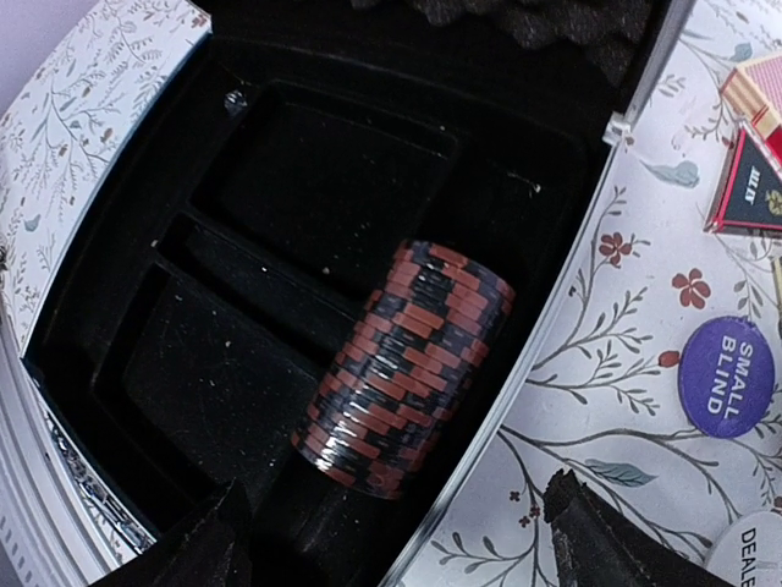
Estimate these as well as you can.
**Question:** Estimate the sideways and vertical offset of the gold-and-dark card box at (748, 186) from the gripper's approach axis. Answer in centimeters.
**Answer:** 15.0 cm to the right, then 7.3 cm up.

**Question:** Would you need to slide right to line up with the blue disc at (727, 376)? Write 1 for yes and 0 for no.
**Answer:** 1

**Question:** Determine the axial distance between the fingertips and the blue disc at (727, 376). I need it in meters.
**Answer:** 0.031 m.

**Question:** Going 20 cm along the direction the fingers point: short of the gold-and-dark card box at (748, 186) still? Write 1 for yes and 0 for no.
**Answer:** 0

